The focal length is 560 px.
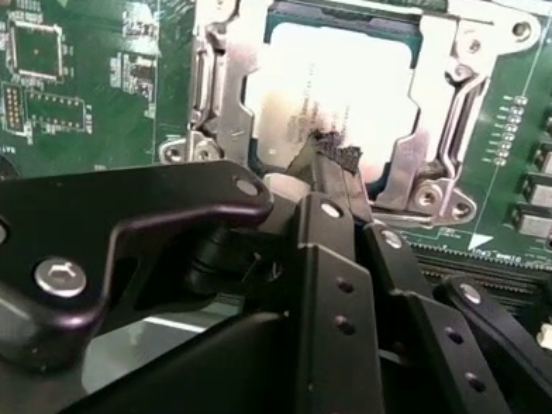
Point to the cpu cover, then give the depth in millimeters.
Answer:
[203, 57], 160 millimeters

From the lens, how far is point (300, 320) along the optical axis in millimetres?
82

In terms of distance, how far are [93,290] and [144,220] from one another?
0.065 feet

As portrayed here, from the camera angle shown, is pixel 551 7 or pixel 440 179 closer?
pixel 551 7

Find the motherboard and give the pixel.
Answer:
[47, 41]

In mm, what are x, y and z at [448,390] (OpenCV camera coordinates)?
(25, 26, 80)

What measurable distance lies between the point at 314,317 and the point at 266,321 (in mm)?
10

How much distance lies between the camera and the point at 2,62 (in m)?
0.177

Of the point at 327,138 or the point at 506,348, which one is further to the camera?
the point at 327,138

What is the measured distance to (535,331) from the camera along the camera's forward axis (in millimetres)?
179

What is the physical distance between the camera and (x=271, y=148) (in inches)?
6.59

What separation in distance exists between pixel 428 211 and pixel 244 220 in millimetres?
84

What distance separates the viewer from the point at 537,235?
169mm

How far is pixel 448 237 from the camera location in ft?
0.595

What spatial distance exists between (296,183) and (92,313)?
7.4 cm

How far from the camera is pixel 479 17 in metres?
0.147

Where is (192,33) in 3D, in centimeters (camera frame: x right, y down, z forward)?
(-2.4, -5.1, 16.2)

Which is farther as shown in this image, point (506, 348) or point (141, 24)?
point (141, 24)

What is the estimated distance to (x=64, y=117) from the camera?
0.183 metres
